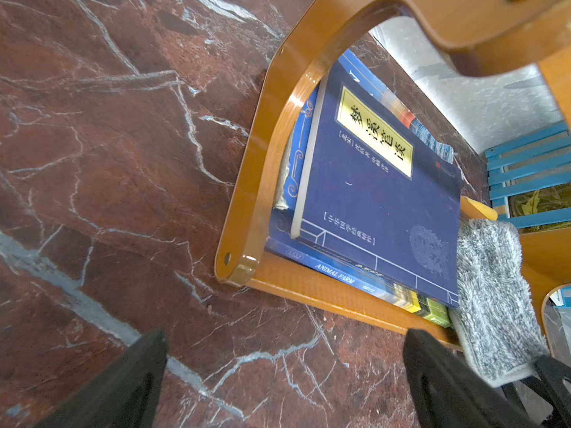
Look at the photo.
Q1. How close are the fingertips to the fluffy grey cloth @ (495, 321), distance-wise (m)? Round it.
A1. ~0.24 m.

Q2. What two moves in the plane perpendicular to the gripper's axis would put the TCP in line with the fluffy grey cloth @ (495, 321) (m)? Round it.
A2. Right by 0.19 m; down by 0.11 m.

